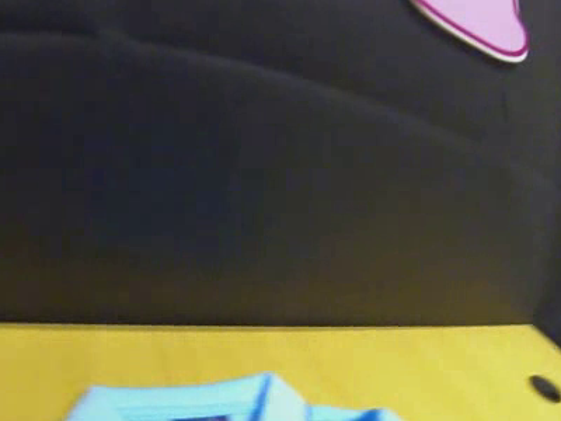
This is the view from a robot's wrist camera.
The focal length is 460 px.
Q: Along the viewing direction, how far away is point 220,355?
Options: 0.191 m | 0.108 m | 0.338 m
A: 0.338 m
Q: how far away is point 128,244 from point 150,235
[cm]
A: 1.7 cm
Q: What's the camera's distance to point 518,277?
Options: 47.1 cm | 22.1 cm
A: 47.1 cm
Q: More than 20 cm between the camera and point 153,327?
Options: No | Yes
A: Yes
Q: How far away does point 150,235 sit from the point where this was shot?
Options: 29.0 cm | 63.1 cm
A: 29.0 cm
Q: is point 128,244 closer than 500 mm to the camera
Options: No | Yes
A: Yes
